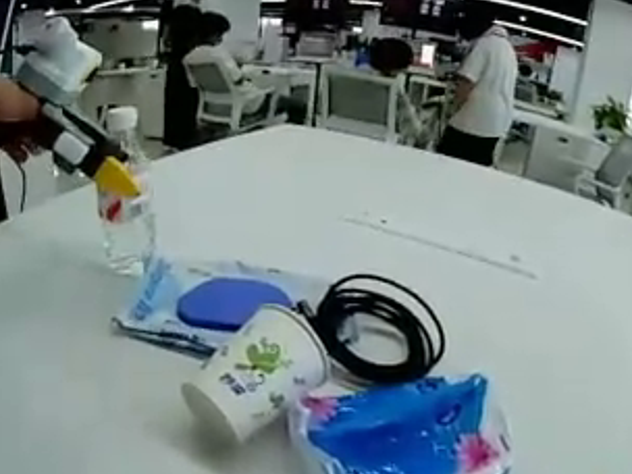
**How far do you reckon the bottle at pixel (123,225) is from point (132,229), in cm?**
1.1 centimeters

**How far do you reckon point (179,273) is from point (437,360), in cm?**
26.7 centimeters

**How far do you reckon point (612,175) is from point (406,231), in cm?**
253.9 centimeters

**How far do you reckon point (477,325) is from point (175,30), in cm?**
390.9 centimeters

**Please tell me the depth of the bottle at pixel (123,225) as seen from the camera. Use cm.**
42.8 centimeters

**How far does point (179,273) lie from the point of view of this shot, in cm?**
43.7 centimeters

